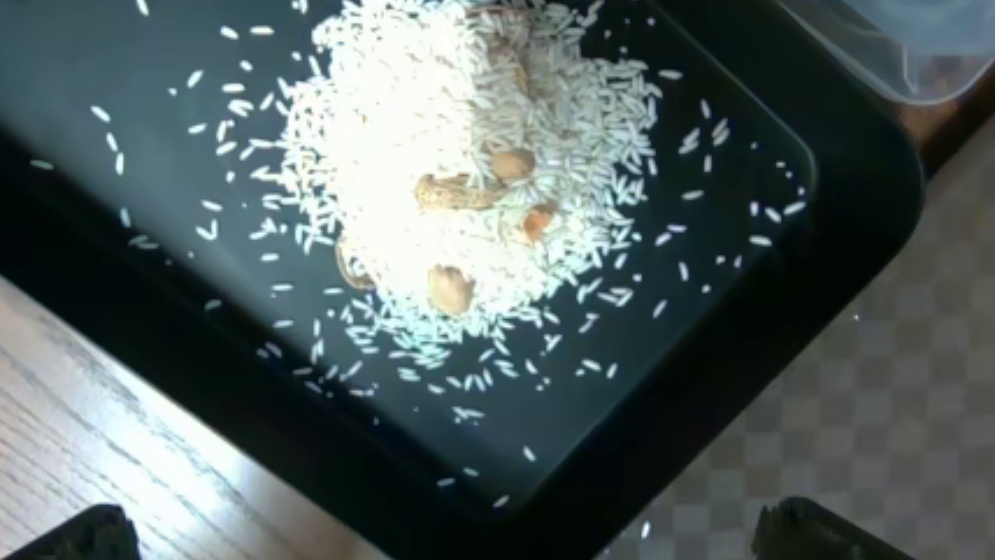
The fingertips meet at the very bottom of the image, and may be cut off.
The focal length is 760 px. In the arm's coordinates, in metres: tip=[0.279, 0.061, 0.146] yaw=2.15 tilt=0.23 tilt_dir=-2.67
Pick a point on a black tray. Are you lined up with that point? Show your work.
Black tray: at (19, 42)
Going straight down, the gripper lands at: (428, 276)
Offset right in the image ≈ -0.125 m
Offset up in the image ≈ 0.071 m
Image right, in the arm's axes = (cos(yaw), sin(yaw)) = (cos(2.15), sin(2.15)) = (-0.547, 0.837)
Image up, in the arm's axes = (-sin(yaw), cos(yaw)) = (-0.837, -0.547)
Move = offset right × image right + offset up × image up = -0.125 × (-0.547, 0.837) + 0.071 × (-0.837, -0.547) = (0.009, -0.143) m
New position = tip + move = (0.279, 0.061) + (0.009, -0.143) = (0.288, -0.082) m
Length of the move = √(0.009² + (-0.143)²) = 0.143 m
Lined up (within 0.02 m)? 0.143 ≥ 0.02, so no
